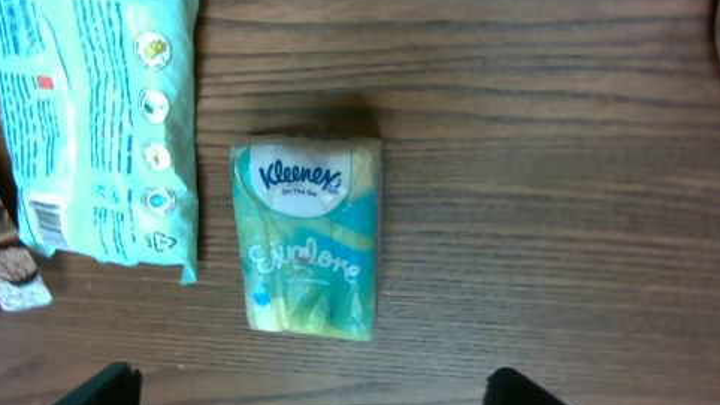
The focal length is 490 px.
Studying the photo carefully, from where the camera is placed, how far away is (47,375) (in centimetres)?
24.6

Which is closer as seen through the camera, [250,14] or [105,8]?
[105,8]

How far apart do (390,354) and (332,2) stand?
0.148 m

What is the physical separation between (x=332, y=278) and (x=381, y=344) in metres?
0.055

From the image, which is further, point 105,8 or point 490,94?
point 490,94

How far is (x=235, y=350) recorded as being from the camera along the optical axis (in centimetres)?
22.6

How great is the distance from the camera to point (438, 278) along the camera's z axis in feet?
0.666

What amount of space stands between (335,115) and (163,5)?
71 millimetres

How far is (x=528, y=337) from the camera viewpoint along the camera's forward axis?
206 mm

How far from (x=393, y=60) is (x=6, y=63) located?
0.140 m

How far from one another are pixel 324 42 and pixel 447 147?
0.060 metres

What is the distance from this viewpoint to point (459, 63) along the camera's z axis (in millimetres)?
177

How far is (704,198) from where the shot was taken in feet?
0.596

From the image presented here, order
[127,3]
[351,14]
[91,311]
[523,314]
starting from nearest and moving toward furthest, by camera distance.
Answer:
[127,3], [351,14], [523,314], [91,311]

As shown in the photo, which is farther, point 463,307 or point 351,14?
point 463,307

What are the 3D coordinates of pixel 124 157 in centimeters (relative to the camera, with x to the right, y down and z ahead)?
(-8.8, -1.7, 17.6)

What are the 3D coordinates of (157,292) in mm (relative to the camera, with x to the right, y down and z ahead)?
(-95, 42, 221)

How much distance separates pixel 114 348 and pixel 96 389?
0.183 meters

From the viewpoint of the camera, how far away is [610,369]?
207mm

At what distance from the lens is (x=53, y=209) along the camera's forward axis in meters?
0.184

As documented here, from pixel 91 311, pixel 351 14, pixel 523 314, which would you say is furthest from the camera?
pixel 91 311

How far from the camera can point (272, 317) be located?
0.615 ft

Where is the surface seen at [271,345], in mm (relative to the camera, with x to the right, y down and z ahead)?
(-42, 67, 223)
